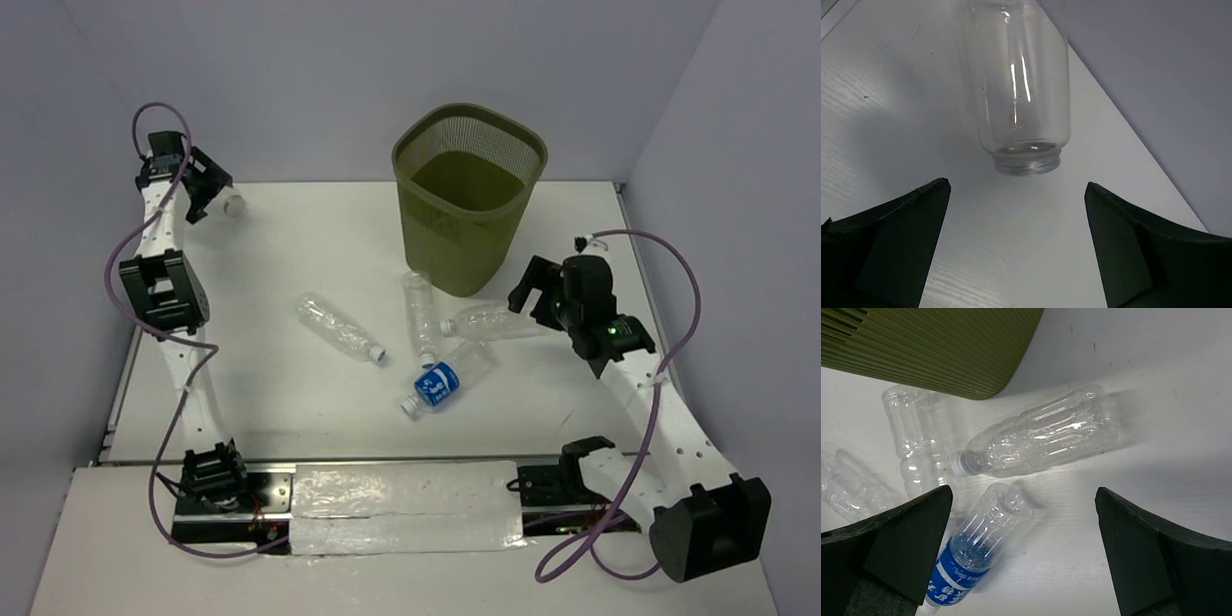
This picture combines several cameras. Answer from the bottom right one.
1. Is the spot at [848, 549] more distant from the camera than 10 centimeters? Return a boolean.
false
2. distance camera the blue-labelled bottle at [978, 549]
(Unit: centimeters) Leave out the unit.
29.3
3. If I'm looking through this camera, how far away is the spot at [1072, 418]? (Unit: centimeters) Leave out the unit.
22.9
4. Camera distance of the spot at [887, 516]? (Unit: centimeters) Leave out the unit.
9.5
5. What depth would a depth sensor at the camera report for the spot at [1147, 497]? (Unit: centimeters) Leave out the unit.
27.1
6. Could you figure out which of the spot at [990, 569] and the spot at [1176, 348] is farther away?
spot at [990, 569]
